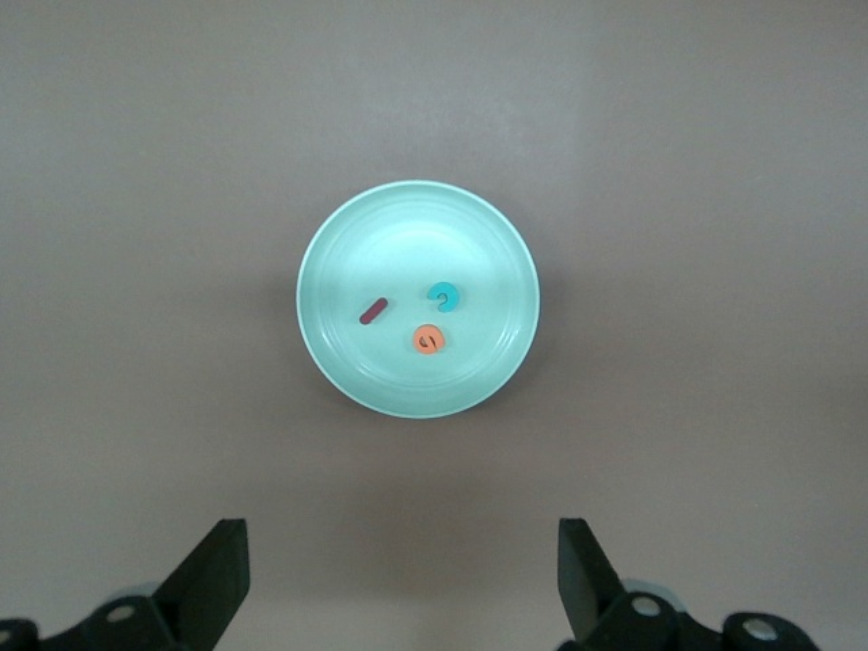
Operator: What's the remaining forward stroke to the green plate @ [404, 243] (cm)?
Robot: About 28 cm.
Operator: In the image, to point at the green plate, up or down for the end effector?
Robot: Up.
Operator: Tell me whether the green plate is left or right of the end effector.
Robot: Left.
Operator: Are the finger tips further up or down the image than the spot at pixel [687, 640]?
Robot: Up.
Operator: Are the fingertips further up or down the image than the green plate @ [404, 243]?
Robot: Down.
